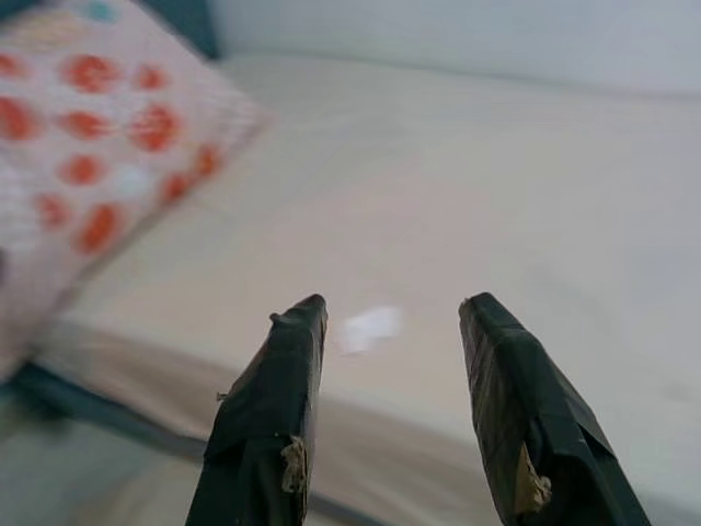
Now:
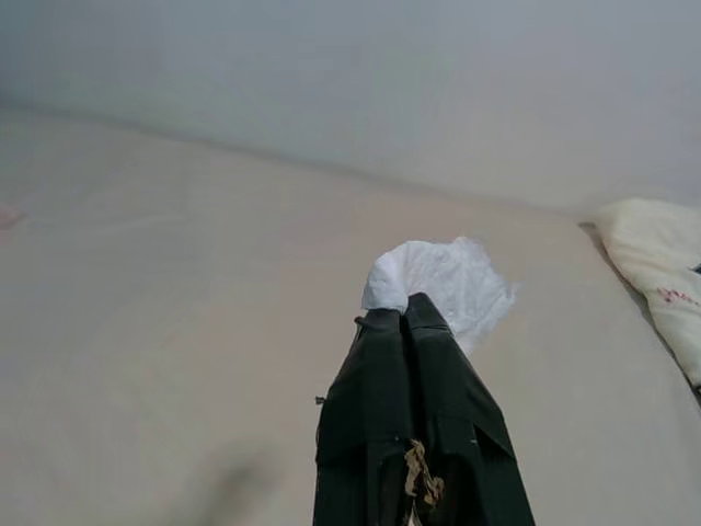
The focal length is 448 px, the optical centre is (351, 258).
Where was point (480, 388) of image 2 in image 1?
on the gripper
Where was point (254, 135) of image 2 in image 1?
[435, 53]
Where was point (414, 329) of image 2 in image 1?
on the gripper
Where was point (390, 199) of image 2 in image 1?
[559, 97]
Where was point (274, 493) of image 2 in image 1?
[489, 265]
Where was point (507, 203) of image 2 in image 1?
[681, 95]
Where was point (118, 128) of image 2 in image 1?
[324, 59]
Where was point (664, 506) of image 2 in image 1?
out of view
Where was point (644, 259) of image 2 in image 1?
out of view
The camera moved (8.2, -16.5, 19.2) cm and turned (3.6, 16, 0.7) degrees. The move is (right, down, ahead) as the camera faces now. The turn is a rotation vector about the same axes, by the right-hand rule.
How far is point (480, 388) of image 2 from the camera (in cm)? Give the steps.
In image 1: it moves with the camera, so can't triangulate
Estimated depth ~ 7.4 cm
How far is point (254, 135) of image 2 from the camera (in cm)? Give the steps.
In image 1: (435, 53)
Lens distortion: small
With the camera's turn undone = (435, 53) rotated by (-3.6, -16, -0.7) degrees = (306, 88)
Disparity in x = 306 - 254 = 52 px
Pixels from centre = 306 - 351 = -45 px
Depth = (focal length * move right - pixels from centre * move ahead) / disparity = (448 * 8.2 - (-45) * 19.2) / 52 = (3673.6 - (-864)) / 52 = 4537.6 / 52 = 87.3 cm
